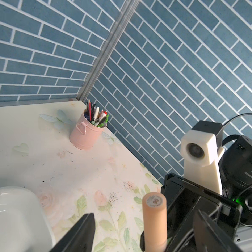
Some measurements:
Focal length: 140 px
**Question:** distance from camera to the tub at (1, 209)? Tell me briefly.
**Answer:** Looks like 283 mm.

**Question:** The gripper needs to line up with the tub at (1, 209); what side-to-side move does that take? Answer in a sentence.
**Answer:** My estimate is 286 mm left.

